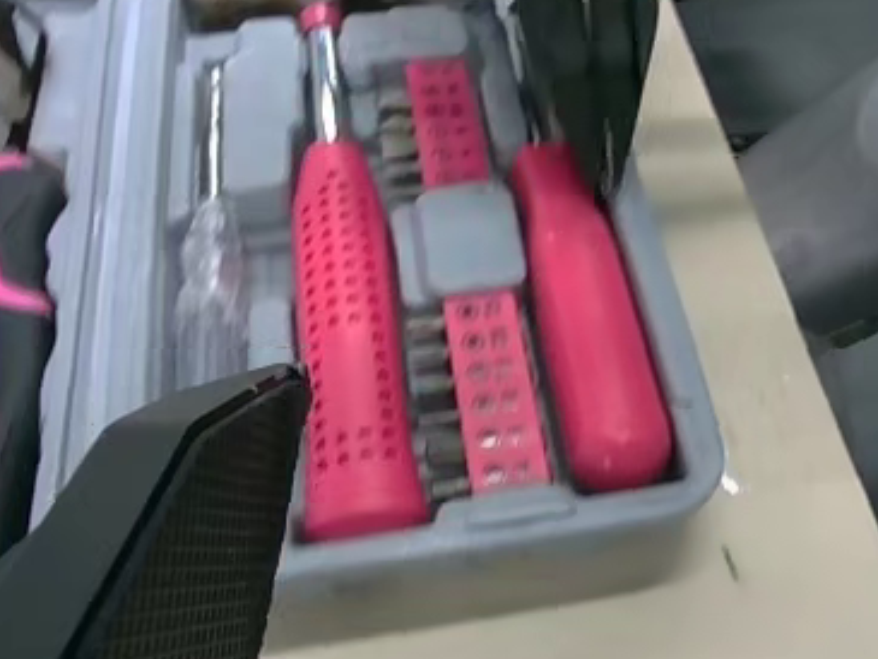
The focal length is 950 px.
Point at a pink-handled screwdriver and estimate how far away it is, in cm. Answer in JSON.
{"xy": [580, 311], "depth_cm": 20.6}
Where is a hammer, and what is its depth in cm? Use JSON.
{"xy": [347, 335], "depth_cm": 20.5}
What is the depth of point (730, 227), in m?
0.248
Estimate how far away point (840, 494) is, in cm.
20.6
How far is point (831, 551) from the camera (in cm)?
19.8
